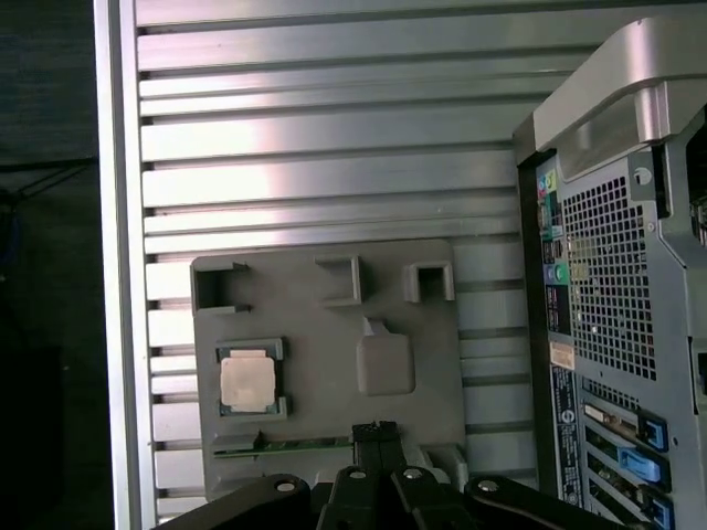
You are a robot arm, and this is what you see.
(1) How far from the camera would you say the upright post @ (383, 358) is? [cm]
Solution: Approximately 22.3 cm
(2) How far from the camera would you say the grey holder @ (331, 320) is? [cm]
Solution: Approximately 36.4 cm
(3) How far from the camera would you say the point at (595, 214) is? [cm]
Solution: Approximately 27.4 cm
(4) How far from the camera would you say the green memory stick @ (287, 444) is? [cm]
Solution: Approximately 35.1 cm
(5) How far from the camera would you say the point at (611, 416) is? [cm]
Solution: Approximately 29.4 cm
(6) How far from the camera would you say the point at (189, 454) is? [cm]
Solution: Approximately 36.8 cm
